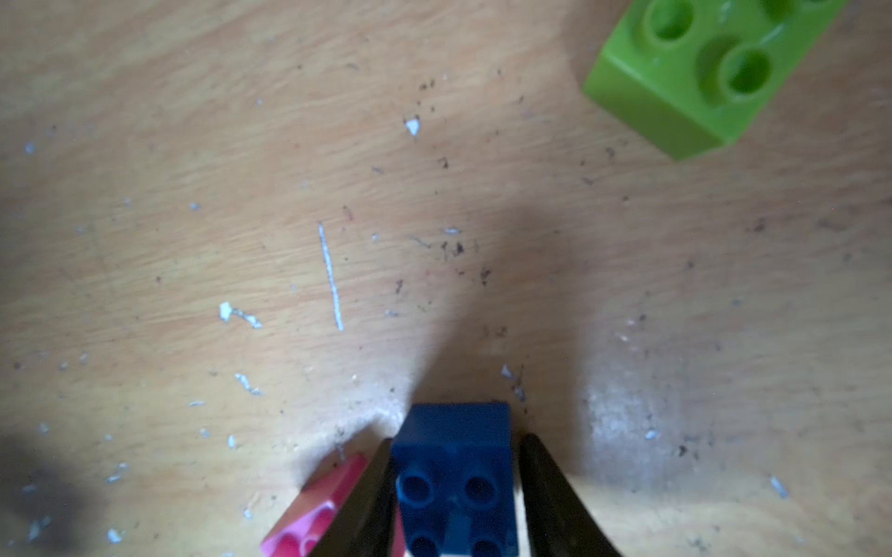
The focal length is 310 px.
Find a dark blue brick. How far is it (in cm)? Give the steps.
Pixel: (450, 451)
Edges: (396, 485), (512, 477)
Size in the image = √((512 − 396)² + (485 − 477)²) = 116 px
Actual size ≈ 2.9 cm
Depth = focal length × actual size / size in the image = 310 × 2.9 / 116 = 7.8 cm
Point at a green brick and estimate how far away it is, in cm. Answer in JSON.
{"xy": [695, 62], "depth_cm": 6.0}
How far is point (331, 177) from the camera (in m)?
0.096
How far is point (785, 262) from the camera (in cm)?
7.9
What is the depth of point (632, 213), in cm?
8.3
